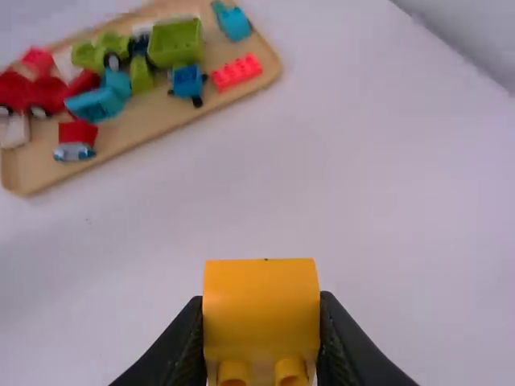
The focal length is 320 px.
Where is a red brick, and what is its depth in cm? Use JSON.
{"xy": [237, 71], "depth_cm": 40.7}
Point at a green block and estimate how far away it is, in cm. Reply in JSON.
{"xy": [175, 43], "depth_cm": 42.2}
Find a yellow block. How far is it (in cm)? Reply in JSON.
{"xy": [262, 310], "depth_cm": 8.3}
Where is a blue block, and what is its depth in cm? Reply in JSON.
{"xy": [234, 22], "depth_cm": 43.4}
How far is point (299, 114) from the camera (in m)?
0.377
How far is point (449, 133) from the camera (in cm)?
33.8
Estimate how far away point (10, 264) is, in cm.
34.0
